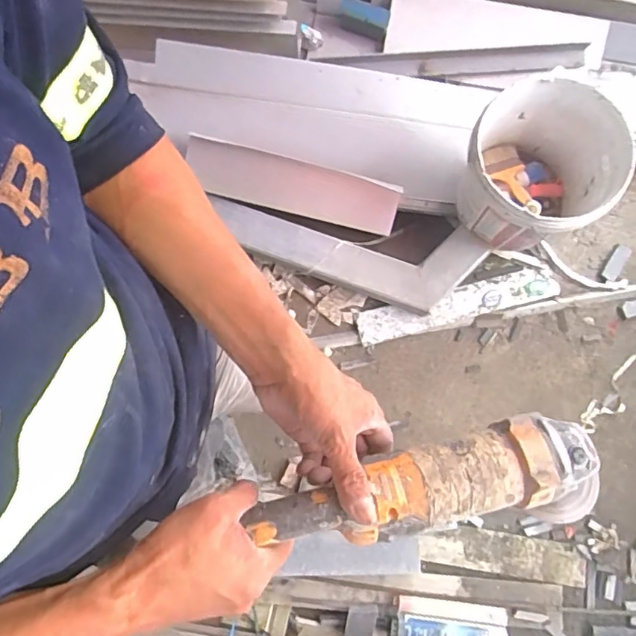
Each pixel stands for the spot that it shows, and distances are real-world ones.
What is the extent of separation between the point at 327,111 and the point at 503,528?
3.770 feet

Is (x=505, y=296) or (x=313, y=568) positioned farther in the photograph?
(x=505, y=296)

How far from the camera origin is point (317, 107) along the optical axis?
4.622 feet

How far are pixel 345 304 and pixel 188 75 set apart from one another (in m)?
0.721

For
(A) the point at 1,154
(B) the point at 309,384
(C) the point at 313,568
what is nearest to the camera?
(A) the point at 1,154

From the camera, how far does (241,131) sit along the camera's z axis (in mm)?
1459

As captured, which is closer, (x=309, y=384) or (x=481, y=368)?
(x=309, y=384)

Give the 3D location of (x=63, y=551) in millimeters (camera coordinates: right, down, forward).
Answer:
(-148, 136, 326)

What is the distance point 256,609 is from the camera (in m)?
1.295

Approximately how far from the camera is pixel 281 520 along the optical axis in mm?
409

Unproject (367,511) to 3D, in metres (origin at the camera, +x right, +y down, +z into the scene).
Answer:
(0.037, 0.142, 0.403)

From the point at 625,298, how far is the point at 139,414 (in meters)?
1.482

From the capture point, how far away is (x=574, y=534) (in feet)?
4.357

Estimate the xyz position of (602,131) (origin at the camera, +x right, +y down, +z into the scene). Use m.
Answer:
(0.594, -0.390, 1.098)

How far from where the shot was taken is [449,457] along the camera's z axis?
443 mm

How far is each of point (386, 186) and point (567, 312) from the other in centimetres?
60.8

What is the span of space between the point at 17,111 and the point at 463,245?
129.6 cm

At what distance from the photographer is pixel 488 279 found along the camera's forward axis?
4.847 feet

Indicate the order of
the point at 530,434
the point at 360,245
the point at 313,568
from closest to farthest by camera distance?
the point at 530,434, the point at 313,568, the point at 360,245

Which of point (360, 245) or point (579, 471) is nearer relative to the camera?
point (579, 471)

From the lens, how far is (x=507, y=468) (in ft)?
1.453

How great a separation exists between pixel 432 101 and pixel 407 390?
2.569ft

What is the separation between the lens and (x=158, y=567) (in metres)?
0.368
